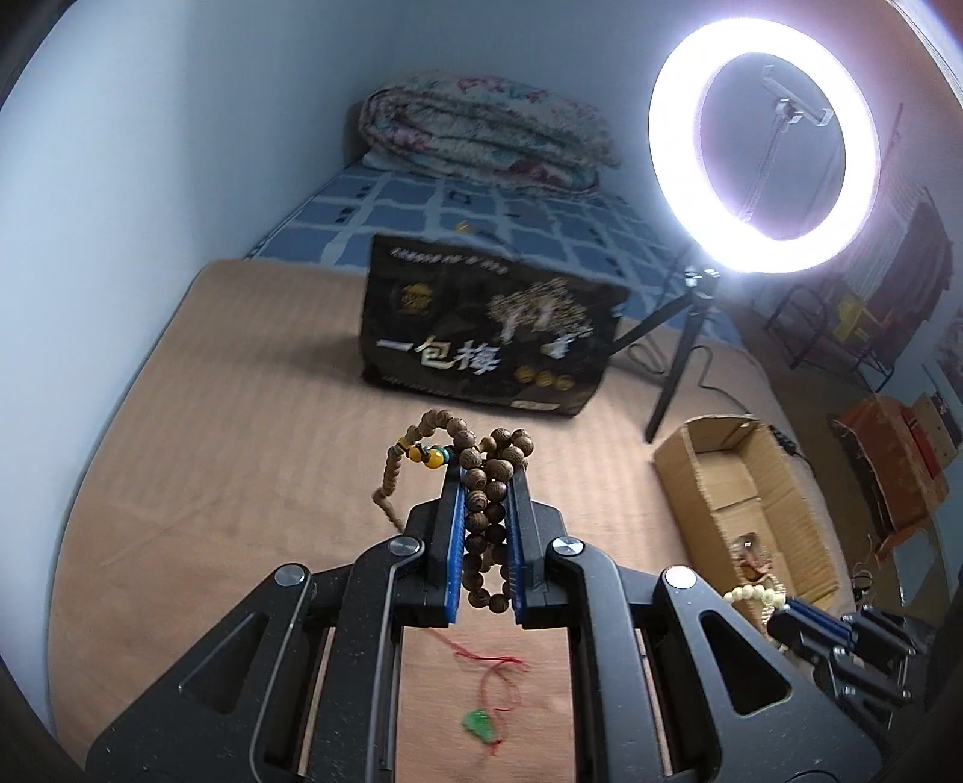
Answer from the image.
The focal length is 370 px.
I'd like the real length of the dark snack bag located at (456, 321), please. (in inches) Measured end to end, the dark snack bag located at (456, 321) is approximately 9.2 in.
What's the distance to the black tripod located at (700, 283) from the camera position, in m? The black tripod located at (700, 283) has a depth from the camera of 0.330 m.
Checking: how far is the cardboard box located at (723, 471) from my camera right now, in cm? Looking through the camera, the cardboard box located at (723, 471) is about 37.9 cm away.
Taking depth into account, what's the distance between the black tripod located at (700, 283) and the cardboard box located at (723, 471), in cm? The segment joining the black tripod located at (700, 283) and the cardboard box located at (723, 471) has a length of 23.0 cm.
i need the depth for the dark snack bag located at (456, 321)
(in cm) In camera coordinates, the dark snack bag located at (456, 321) has a depth of 33.1 cm.
